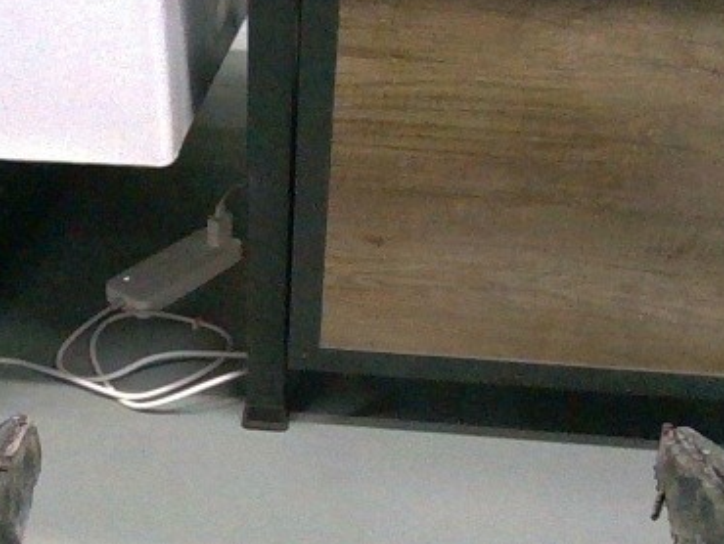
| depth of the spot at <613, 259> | 72 centimeters. |
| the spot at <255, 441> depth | 83 centimeters. |
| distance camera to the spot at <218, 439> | 83 centimeters. |
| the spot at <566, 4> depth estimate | 60 centimeters. |
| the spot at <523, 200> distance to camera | 69 centimeters. |
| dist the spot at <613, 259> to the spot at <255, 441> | 40 centimeters. |
